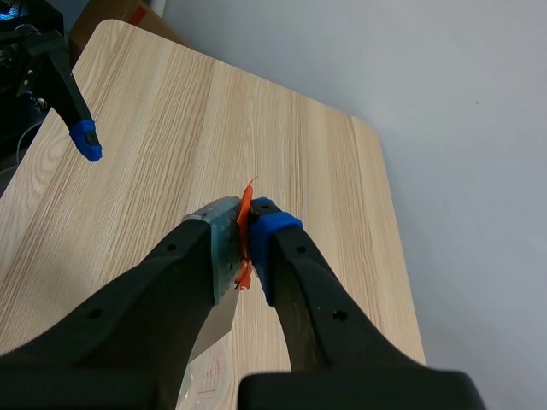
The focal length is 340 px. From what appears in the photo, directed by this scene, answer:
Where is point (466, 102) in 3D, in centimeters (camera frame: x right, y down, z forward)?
(36.7, -19.9, 64.9)

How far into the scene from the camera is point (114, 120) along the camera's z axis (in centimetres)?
48.4

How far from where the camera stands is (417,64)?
0.661 metres

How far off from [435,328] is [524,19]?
33.33 inches

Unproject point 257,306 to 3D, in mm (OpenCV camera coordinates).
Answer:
(-28, 136, 441)

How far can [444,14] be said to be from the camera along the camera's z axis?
23.36 inches

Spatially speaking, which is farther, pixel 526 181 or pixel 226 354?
pixel 526 181

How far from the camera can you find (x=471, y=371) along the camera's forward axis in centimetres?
103.7

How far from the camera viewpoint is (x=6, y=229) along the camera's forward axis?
1.169 ft

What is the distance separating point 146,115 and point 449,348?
3.546ft

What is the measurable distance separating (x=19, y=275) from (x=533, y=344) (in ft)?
3.621

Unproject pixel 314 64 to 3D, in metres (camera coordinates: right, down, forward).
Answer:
(0.082, -0.322, 0.774)

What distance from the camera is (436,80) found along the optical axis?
658 millimetres

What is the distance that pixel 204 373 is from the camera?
35.3 centimetres

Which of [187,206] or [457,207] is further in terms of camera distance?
[457,207]

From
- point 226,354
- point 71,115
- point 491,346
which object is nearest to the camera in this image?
point 71,115

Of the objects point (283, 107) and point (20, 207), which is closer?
point (20, 207)

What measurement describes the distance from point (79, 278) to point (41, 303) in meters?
0.041

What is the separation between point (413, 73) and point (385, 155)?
19.7 cm

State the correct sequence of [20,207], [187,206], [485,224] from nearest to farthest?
[20,207]
[187,206]
[485,224]

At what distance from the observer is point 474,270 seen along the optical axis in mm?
838

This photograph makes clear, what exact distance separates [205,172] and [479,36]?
53.2 cm

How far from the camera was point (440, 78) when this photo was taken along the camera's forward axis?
65.1 centimetres
